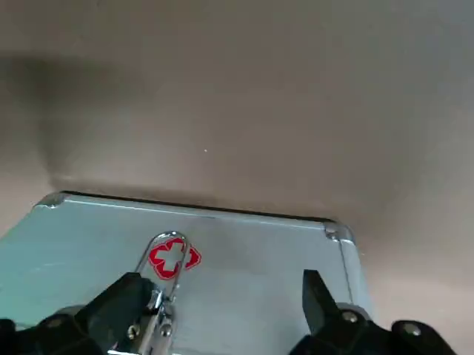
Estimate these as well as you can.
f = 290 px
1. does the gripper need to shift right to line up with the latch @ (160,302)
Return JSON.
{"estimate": false}
